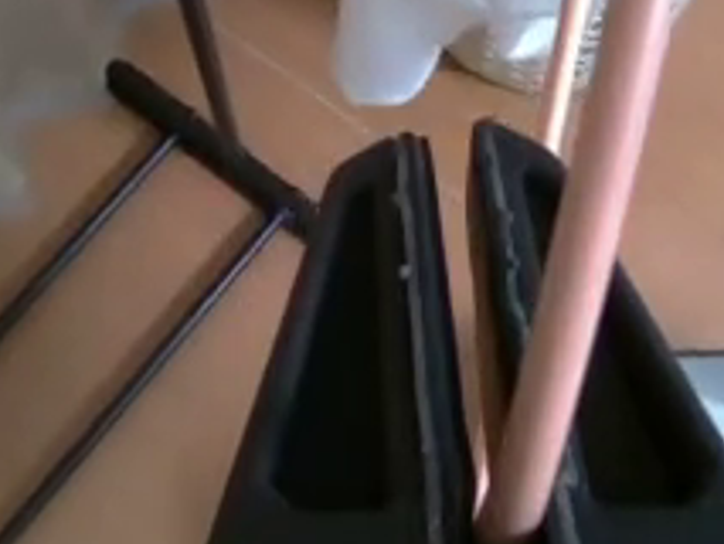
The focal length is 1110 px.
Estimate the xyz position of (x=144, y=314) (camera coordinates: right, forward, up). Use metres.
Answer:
(-0.252, 1.284, -0.047)

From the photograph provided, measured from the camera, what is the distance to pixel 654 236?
1.316m

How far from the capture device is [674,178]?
1338 millimetres

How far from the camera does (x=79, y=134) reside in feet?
4.432

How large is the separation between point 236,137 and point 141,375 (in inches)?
11.34

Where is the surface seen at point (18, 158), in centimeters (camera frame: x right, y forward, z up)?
(-40.4, 129.6, 13.5)

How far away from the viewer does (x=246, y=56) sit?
1381 millimetres

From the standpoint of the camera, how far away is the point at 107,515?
1.219 m

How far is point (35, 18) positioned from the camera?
1.155m

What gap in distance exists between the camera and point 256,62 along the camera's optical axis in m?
1.380

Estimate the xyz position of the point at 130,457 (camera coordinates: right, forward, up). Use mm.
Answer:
(-256, 1238, -203)

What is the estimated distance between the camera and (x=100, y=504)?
1.223 meters

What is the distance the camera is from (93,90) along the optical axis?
133.5 cm

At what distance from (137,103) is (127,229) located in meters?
0.156
